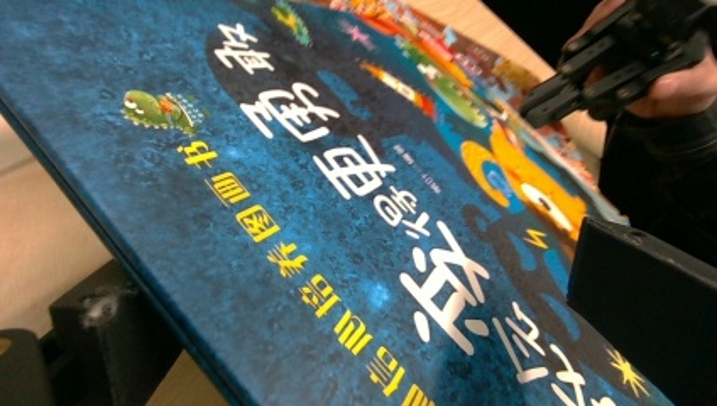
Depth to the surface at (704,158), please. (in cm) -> 34.1 centimetres
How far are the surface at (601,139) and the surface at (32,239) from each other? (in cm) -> 55.6 centimetres
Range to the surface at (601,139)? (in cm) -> 46.8 centimetres
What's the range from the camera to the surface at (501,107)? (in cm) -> 28.4 centimetres
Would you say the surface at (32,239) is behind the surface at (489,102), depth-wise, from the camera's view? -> no
